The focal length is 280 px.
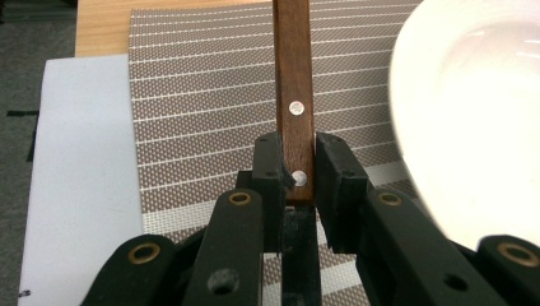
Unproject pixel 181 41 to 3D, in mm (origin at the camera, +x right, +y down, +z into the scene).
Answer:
(-57, -71, 176)

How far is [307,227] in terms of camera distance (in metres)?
0.096

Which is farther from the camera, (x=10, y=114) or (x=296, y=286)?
(x=10, y=114)

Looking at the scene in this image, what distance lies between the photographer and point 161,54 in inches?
6.65

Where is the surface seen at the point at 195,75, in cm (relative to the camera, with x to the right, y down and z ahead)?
(-4.5, -4.6, 16.5)

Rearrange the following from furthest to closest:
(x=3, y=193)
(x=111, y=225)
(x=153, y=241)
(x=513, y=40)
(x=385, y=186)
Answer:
(x=3, y=193), (x=513, y=40), (x=385, y=186), (x=111, y=225), (x=153, y=241)

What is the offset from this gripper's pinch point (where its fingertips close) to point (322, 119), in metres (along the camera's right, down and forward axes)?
(0.021, -0.022, 0.053)

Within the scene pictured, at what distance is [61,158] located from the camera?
0.141 m

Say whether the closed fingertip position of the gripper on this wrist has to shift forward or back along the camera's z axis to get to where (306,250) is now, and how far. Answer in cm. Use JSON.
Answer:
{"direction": "back", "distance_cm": 2.0}

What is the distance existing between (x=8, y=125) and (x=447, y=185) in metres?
1.086

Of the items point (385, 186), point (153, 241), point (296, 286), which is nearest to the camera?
point (153, 241)

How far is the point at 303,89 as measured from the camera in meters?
0.107

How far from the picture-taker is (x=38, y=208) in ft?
0.434

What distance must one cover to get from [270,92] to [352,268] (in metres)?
0.107

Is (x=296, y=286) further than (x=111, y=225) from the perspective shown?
No

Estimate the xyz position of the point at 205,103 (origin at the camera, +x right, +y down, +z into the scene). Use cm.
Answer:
(-3.7, -2.8, 16.0)

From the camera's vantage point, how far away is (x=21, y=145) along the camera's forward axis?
2.575 feet

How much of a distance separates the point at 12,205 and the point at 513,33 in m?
1.034

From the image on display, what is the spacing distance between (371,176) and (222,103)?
95mm

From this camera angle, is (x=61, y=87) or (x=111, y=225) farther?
(x=61, y=87)

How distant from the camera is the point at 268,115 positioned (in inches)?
6.35

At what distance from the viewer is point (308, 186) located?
10.1cm

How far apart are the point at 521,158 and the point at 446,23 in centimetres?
9.1

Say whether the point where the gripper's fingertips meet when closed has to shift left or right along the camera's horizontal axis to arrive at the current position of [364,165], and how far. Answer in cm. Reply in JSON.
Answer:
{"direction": "right", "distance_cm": 4.4}

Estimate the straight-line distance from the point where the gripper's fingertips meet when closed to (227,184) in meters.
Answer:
0.049

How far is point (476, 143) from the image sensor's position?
163 millimetres

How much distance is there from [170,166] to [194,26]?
10.1 cm
